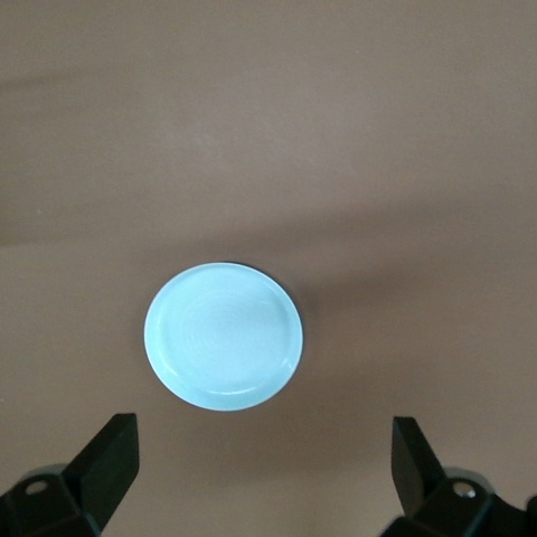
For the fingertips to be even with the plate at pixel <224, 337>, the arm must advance 358 mm.
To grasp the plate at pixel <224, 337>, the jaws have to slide left.
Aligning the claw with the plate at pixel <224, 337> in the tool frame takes 75 mm left and 63 mm down.
